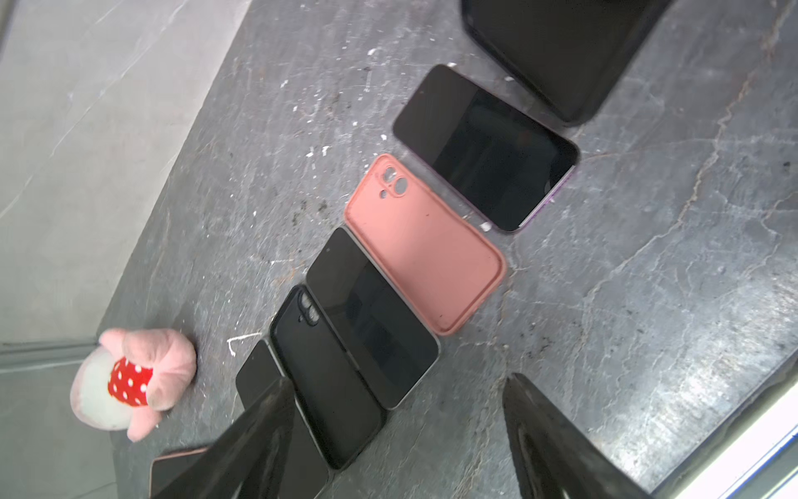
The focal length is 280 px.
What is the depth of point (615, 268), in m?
0.169
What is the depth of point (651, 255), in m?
0.162
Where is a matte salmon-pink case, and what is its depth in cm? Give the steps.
Pixel: (444, 265)
Endpoints: (387, 276), (450, 208)
Size in the image = sqrt((450 - 387)^2 + (276 - 208)^2) = 93 px
True size ≈ 7.7 cm
Distance = focal length * true size / size in the image = 280 * 7.7 / 93 = 23.2 cm
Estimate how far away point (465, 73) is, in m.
0.243
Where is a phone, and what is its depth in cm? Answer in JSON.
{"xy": [505, 161], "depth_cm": 21.1}
